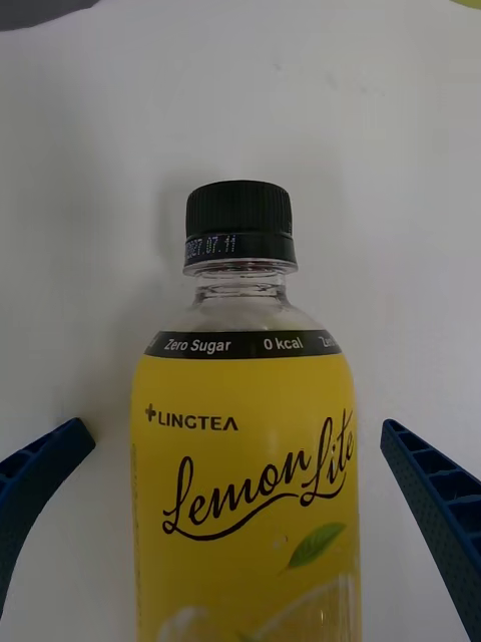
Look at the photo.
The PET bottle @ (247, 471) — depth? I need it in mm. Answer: 83 millimetres
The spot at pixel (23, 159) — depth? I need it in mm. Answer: 131 millimetres
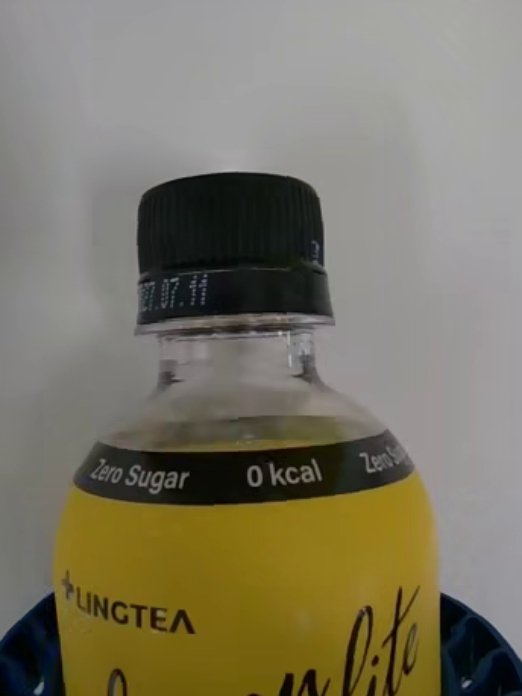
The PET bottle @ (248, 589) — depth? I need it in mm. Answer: 74 millimetres
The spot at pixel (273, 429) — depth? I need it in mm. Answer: 87 millimetres
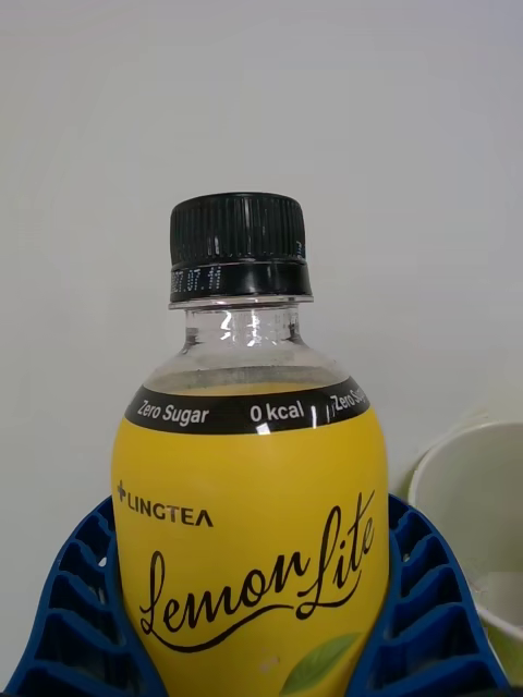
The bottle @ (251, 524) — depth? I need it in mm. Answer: 75 millimetres
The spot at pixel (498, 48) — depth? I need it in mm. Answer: 336 millimetres
